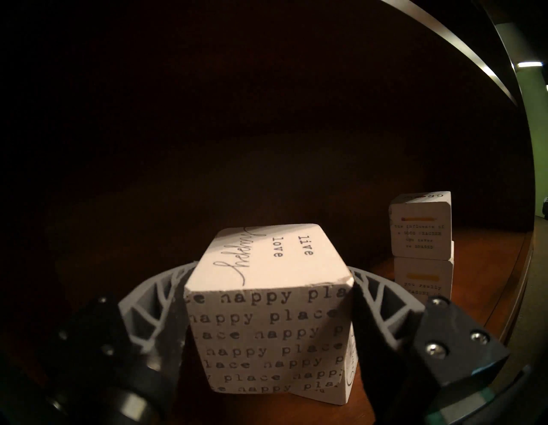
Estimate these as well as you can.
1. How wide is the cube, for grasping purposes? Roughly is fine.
about 0.07 meters
